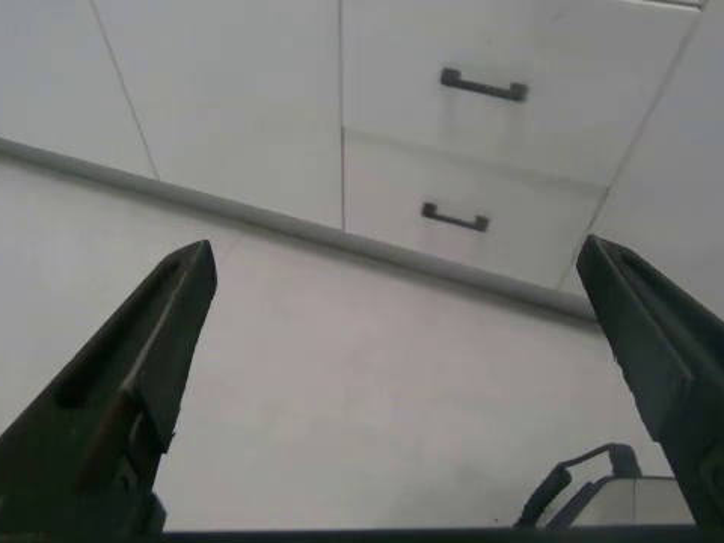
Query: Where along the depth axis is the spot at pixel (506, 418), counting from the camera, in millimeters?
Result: Maybe 780 mm.
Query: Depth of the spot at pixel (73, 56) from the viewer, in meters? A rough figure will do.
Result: About 0.82 m.
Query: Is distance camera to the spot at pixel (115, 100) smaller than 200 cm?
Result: Yes
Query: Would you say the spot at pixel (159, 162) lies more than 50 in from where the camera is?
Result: No
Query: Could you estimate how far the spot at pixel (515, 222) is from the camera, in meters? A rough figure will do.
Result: Its depth is about 0.74 m.
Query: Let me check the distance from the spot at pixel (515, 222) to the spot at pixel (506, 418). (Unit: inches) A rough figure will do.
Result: Roughly 12 in in a straight line.
